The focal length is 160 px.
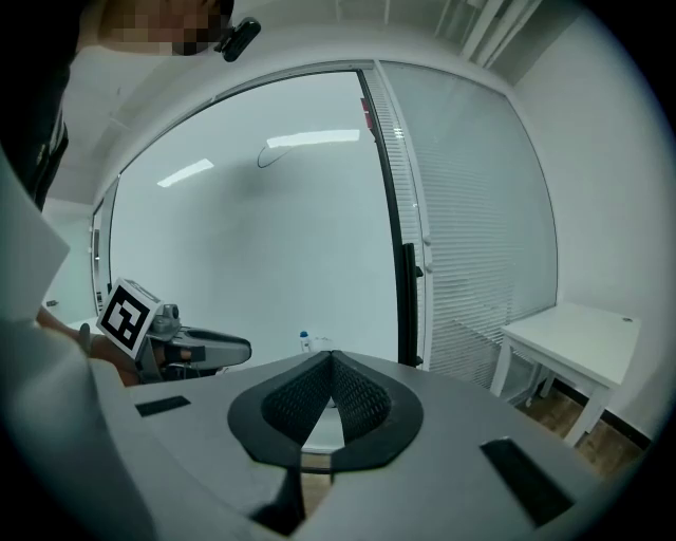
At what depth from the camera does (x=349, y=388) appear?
0.074 meters

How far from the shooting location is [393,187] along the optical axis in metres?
0.298

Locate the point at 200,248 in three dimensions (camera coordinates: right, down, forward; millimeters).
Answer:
(-327, -53, 311)

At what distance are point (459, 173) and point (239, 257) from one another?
0.893m

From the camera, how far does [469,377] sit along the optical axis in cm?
58.5

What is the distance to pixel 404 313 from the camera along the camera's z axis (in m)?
0.301

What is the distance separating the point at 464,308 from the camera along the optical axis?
1.886ft

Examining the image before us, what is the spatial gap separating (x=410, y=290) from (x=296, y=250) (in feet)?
0.776

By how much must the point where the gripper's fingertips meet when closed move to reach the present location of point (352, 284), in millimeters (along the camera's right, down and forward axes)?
(37, -26, 203)

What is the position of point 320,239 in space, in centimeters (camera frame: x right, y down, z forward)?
(-3.2, -6.2, 30.7)

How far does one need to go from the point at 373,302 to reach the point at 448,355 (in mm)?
607

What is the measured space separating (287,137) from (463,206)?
27.69 inches

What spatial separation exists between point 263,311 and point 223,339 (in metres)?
0.129

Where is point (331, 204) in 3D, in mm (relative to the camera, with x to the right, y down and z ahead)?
(-12, -133, 304)

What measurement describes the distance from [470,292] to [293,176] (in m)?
0.777

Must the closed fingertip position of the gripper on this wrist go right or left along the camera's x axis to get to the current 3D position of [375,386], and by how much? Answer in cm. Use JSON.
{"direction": "right", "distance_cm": 2.3}

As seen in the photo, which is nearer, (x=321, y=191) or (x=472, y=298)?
(x=321, y=191)

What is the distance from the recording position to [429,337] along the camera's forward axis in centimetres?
59.0

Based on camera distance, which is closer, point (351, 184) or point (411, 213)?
point (351, 184)

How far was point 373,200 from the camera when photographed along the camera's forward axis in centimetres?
30.2

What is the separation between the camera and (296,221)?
306 mm

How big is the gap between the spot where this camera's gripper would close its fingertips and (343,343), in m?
0.230

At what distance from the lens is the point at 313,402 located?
2.88 inches

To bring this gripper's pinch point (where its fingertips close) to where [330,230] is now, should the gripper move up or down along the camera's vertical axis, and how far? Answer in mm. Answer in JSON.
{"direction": "up", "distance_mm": 132}
